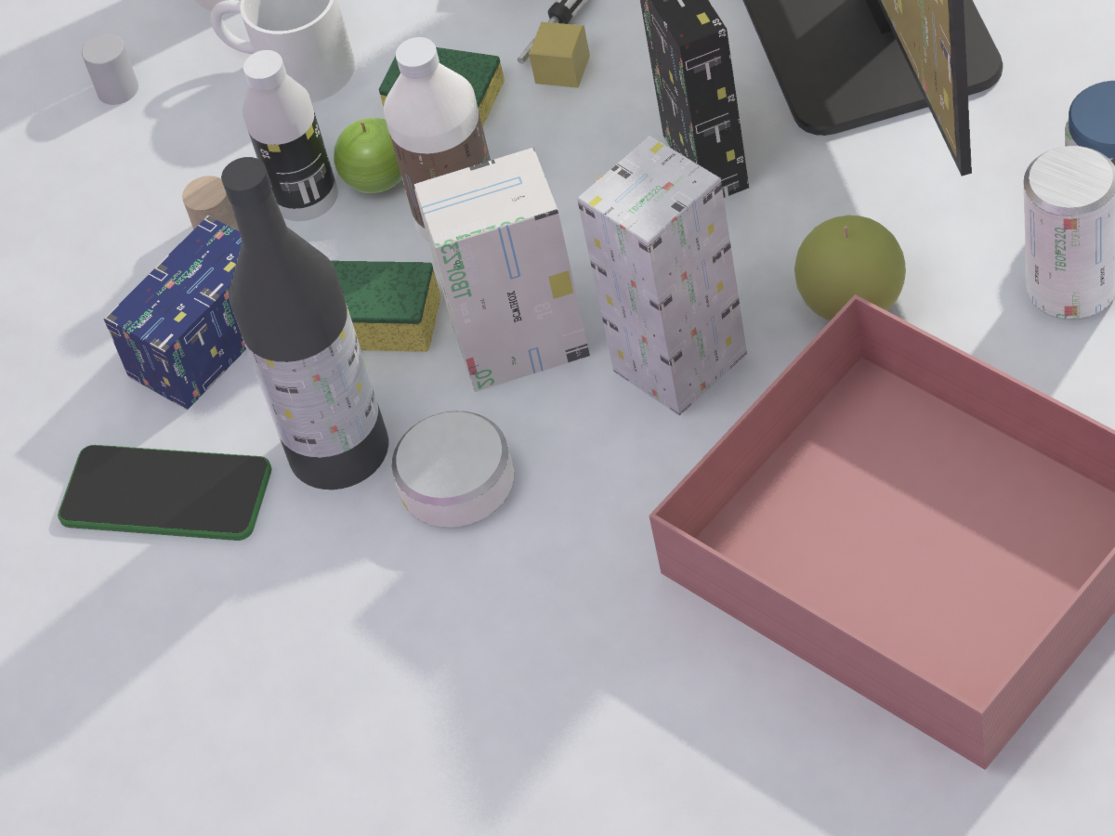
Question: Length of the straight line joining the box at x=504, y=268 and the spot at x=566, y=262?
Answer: 5 centimetres

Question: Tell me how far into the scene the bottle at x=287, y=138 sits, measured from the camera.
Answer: 218 centimetres

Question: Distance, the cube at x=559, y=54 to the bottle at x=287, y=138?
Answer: 24 centimetres

